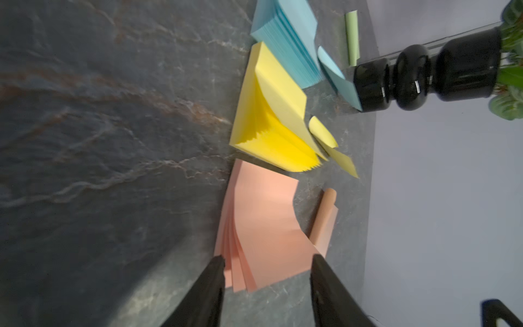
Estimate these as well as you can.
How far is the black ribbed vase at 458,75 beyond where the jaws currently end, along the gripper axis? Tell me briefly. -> Approximately 23.2 centimeters.
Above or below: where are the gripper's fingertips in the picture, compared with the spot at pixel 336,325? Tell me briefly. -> In the picture, the gripper's fingertips are above the spot at pixel 336,325.
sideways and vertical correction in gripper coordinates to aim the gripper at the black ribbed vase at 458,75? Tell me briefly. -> Move 28.7 centimeters to the right and 7.2 centimeters up.
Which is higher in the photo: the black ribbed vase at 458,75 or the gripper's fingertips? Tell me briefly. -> In the photo, the black ribbed vase at 458,75 appears higher than the gripper's fingertips.
